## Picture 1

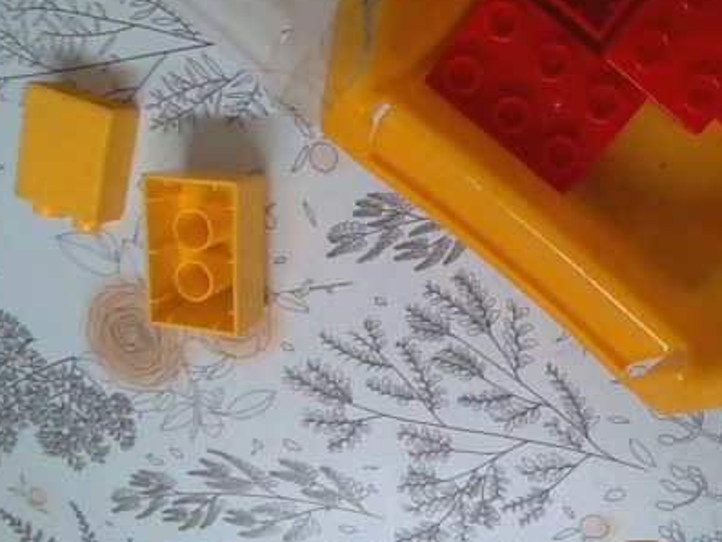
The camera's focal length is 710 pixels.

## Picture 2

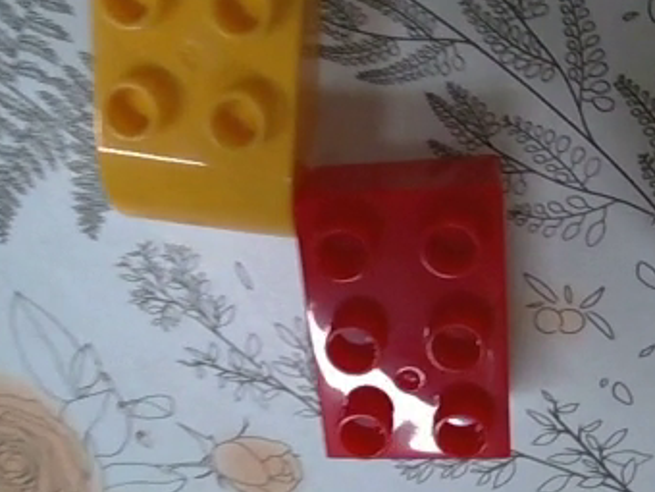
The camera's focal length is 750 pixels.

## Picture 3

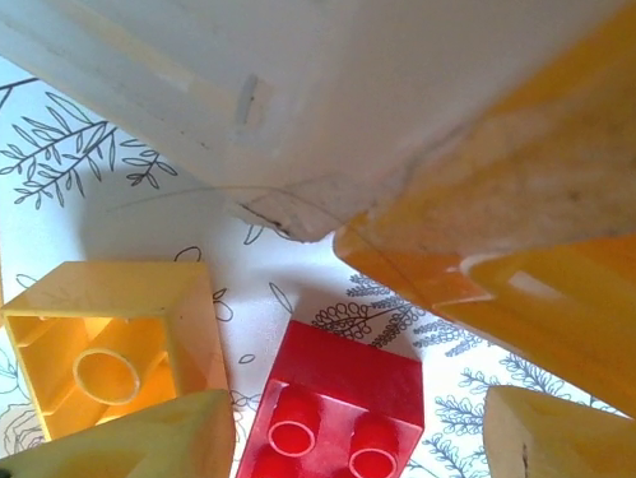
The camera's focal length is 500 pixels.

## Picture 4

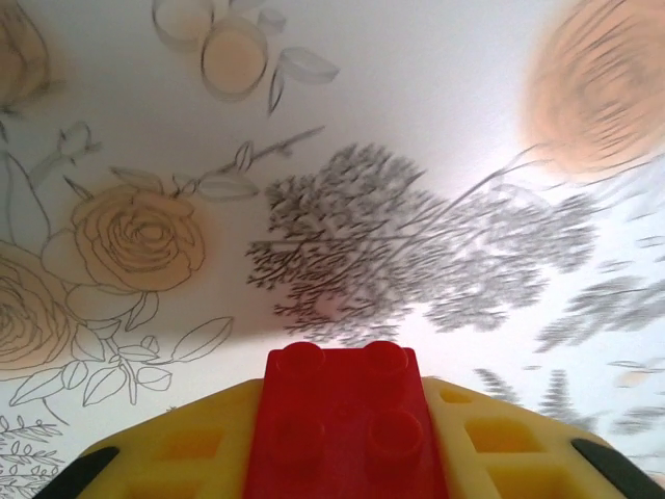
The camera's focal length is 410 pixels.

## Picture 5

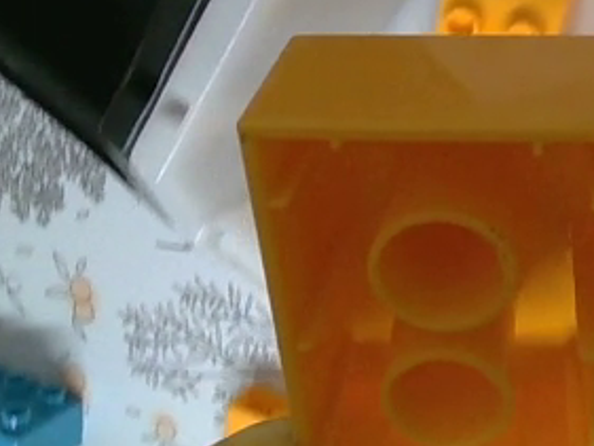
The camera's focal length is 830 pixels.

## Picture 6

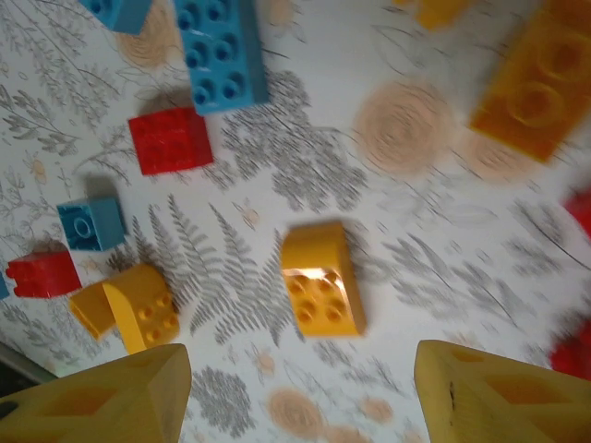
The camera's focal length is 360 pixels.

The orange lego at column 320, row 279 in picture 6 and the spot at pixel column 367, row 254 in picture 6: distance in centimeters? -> They're about 2.8 cm apart.
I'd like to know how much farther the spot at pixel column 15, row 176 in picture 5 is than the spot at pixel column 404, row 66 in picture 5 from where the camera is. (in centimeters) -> 23.4 cm behind.
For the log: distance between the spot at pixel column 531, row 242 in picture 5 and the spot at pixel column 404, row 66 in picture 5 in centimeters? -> Roughly 2.4 cm.
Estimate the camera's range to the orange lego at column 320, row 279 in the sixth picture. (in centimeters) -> The depth is 17.7 cm.
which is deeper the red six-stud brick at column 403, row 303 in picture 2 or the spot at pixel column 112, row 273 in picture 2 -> The spot at pixel column 112, row 273 in picture 2, it's more distant.
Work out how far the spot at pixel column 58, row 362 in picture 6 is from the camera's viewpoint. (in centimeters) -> It's roughly 33.5 cm from the lens.
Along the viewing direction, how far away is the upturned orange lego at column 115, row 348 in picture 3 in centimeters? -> It's roughly 9.6 cm from the lens.
